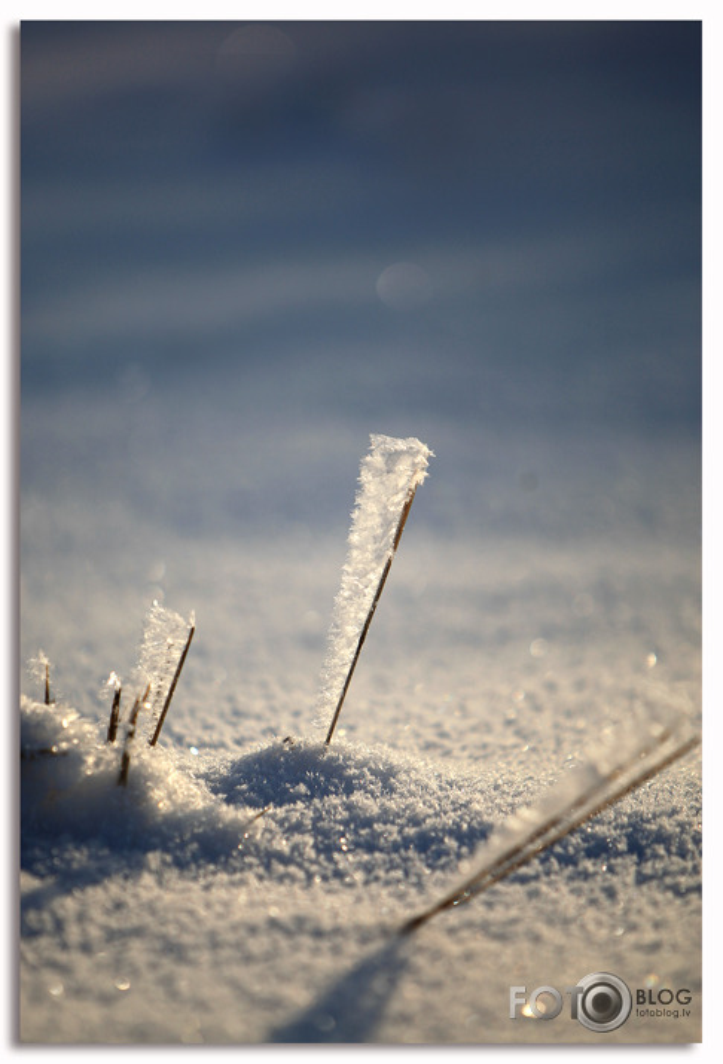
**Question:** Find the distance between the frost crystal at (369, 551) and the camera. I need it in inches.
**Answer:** 5.7in

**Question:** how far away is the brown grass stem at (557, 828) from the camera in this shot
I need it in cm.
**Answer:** 13.4cm

